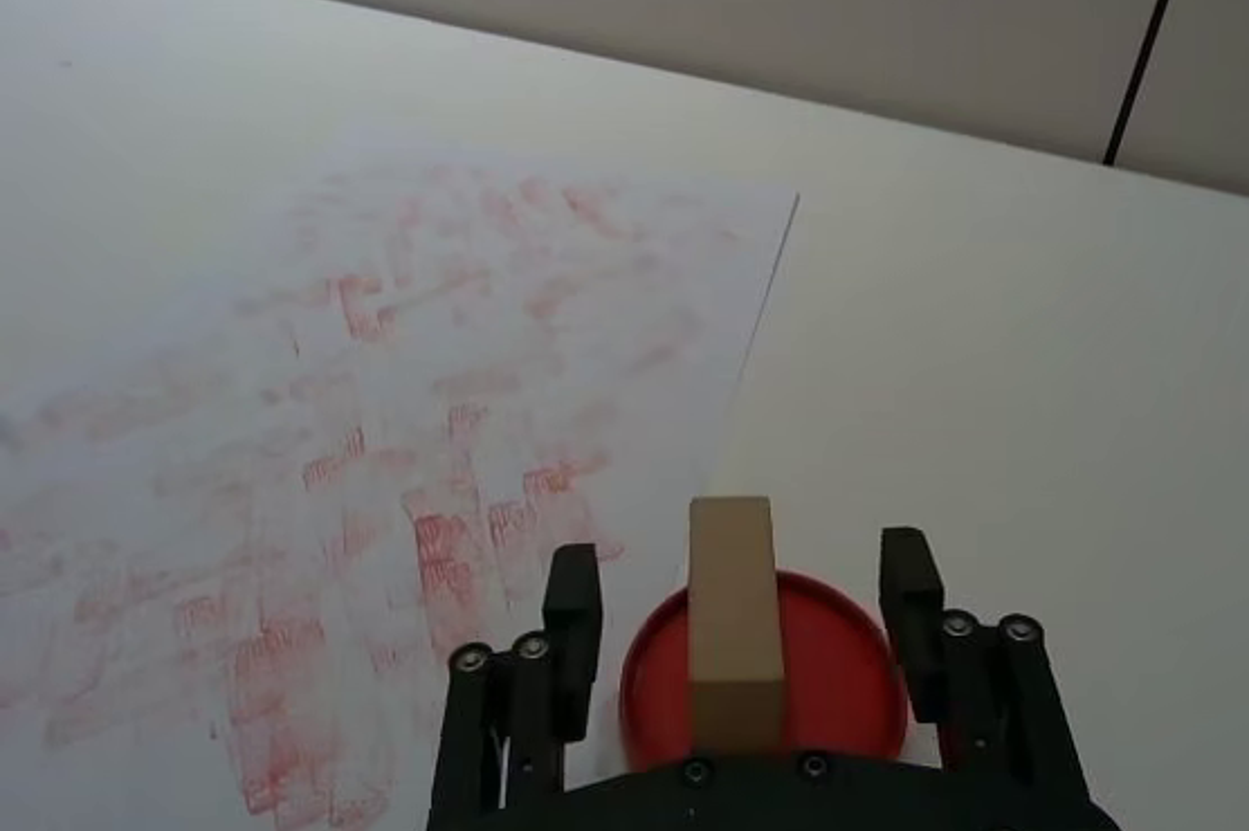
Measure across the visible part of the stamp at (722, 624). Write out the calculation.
Actual size ~ 1.6 cm
Edges: (688, 624), (780, 624)
Size in the image = 780 - 688 = 92 px
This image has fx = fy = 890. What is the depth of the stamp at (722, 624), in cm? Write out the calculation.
Distance from the camera = focal length * actual size / size in the image = 890 * 1.6 / 92 = 15.5 cm
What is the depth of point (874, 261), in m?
0.34
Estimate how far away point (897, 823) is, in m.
0.10
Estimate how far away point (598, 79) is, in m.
0.46
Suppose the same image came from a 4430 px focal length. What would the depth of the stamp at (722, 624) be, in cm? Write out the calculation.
Distance from the camera = focal length * actual size / size in the image = 4430 * 1.6 / 92 = 77.0 cm
